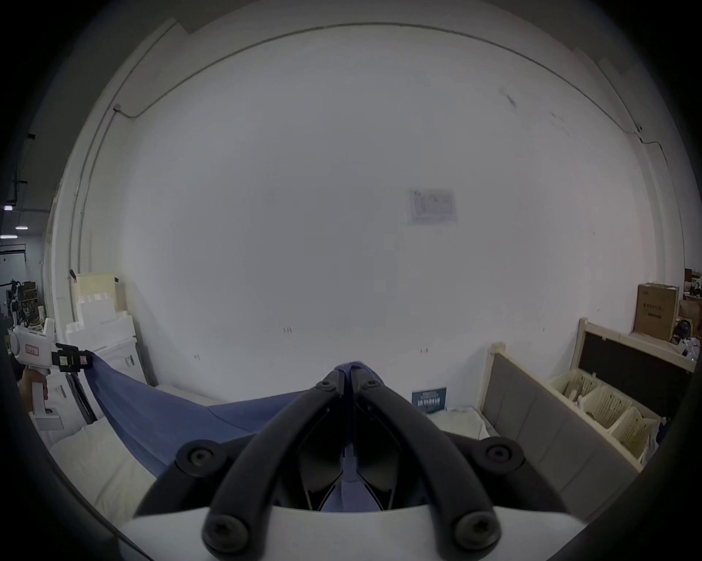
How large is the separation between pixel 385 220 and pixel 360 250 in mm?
167

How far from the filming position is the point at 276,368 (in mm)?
905

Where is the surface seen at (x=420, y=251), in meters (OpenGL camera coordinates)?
(0.286, 0.123, -0.825)

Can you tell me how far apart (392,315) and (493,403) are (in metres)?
0.616

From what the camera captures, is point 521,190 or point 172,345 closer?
point 521,190

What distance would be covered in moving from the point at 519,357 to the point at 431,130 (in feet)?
4.033

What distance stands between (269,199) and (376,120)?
0.636 m

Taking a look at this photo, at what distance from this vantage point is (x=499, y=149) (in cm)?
75.0

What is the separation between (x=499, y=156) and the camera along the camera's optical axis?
0.754 meters

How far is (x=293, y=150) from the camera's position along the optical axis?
2.729 ft

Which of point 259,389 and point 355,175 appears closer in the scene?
point 355,175

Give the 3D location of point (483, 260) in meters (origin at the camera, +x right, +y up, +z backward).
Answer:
(0.587, 0.090, -0.803)

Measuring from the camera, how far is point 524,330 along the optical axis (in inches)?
31.56

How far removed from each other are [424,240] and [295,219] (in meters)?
0.554

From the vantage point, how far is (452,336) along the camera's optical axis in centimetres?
83.5

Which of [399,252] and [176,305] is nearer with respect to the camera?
[399,252]

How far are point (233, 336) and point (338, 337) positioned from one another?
54.0cm

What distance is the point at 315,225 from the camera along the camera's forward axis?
0.850 metres

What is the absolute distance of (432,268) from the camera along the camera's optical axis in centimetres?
82.5

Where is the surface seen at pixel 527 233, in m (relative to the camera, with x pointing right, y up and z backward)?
(0.872, 0.236, -0.771)

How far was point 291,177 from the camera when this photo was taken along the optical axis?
84.2 cm
